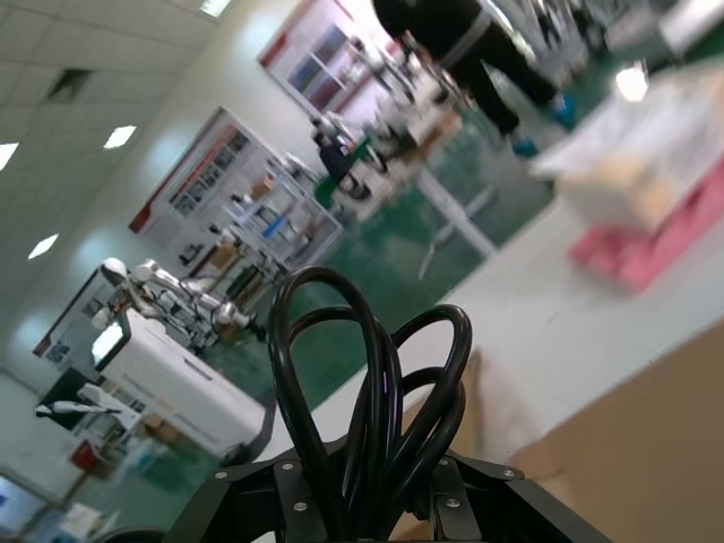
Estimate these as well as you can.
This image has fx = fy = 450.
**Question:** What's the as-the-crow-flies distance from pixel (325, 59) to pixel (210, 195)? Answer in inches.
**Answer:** 100.8 in

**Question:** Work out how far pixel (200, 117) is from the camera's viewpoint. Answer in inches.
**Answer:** 254.3 in

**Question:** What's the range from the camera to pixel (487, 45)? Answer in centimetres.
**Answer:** 243.5 cm

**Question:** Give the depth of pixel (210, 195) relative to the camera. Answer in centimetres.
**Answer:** 659.9 cm

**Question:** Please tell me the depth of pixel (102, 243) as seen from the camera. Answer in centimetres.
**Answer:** 675.7 cm

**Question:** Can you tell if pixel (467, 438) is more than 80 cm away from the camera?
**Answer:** No

